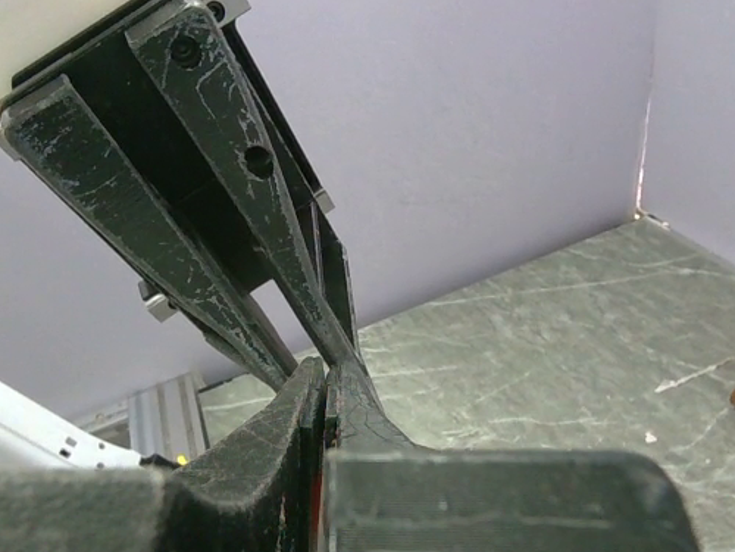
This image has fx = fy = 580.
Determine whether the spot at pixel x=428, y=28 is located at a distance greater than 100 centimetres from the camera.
No
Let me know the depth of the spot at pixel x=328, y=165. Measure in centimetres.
70.5 centimetres
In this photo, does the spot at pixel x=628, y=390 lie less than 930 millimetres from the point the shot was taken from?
Yes
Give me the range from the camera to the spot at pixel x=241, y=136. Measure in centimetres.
15.0 centimetres
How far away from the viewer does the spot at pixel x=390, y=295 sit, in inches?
33.1 inches
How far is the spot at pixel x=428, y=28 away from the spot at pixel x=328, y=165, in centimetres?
19.1 centimetres
